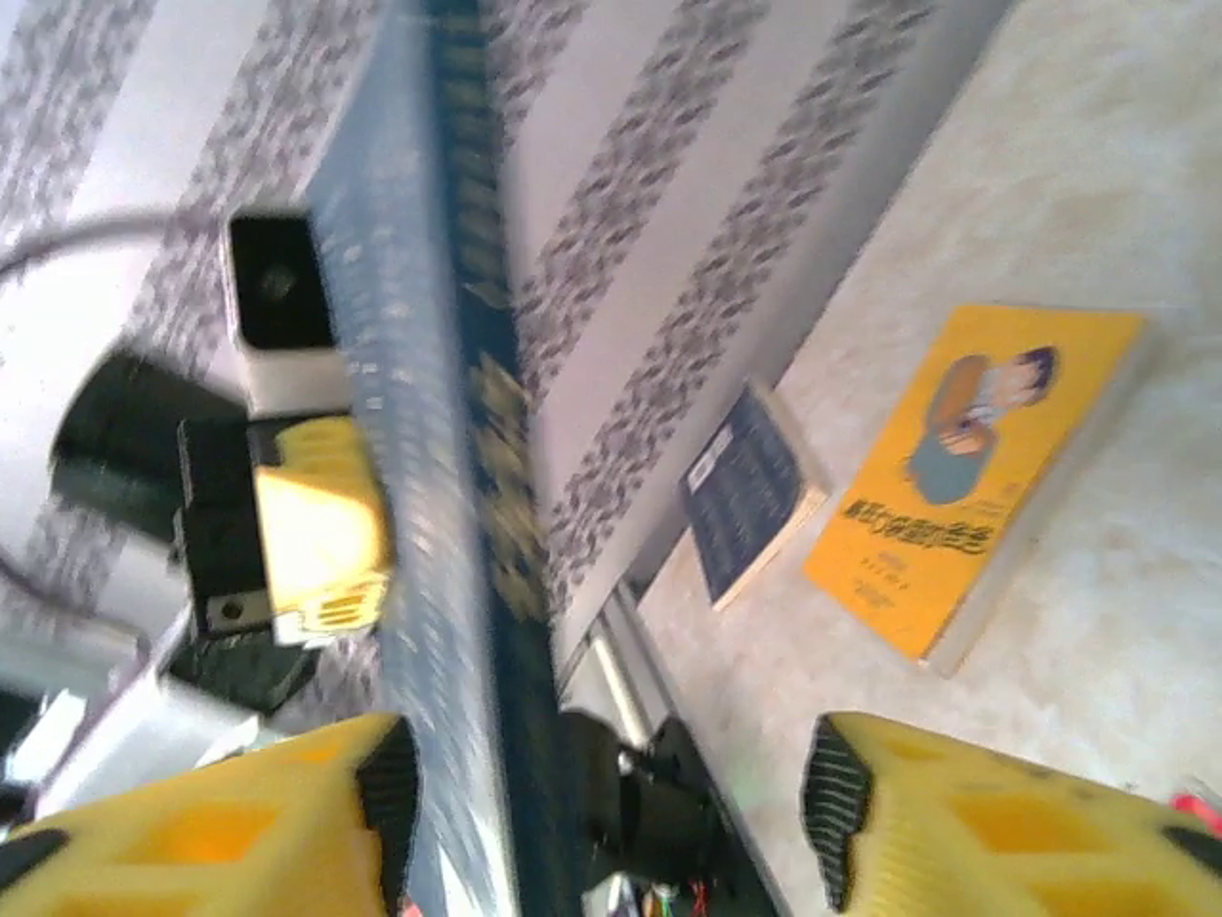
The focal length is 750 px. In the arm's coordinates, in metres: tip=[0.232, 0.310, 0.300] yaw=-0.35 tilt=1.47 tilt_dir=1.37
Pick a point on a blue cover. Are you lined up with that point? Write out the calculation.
Blue cover: pixel (434, 220)
Spot straight below the gripper: (616, 750)
Offset right in the picture ≈ 0.036 m (as if seen from straight overhead; perspective puts the point's pixel left of the landing spot)
Offset up in the picture ≈ 0.026 m
Picture right, in the arm's axes = (cos(yaw), sin(yaw)) = (cos(-0.35), sin(-0.35)) = (0.939, -0.343)
Picture up, in the arm's axes = (-sin(yaw), cos(yaw)) = (0.343, 0.939)
Move = offset right · picture right + offset up · picture up = 0.036 · (0.939, -0.343) + 0.026 · (0.343, 0.939) = (0.043, 0.012) m
New position = tip + move = (0.232, 0.310) + (0.043, 0.012) = (0.275, 0.322) m
Length of the move = √(0.043² + 0.012²) = 0.045 m
Lined up (within 0.02 m)? 0.045 ≥ 0.02, so no
